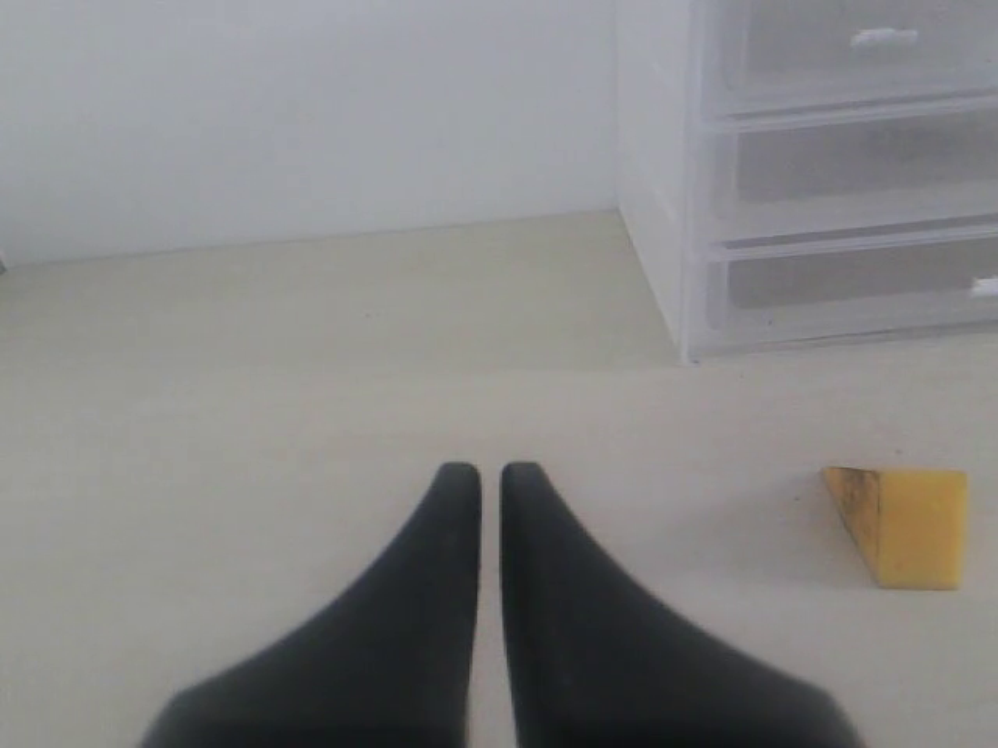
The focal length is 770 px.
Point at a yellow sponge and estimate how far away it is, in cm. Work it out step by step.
Position in the image: (903, 524)
Edges: (892, 587), (896, 469)
Apparent span = sqrt((896 - 892)^2 + (587 - 469)^2) = 118 px
Real span ≈ 5.1 cm
Distance from the camera = focal length * real span / apparent span = 770 * 5.1 / 118 = 33.3 cm
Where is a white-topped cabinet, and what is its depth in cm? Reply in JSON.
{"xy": [813, 298], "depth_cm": 46.1}
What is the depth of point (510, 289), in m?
0.583
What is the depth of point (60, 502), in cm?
42.1
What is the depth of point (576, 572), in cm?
7.9
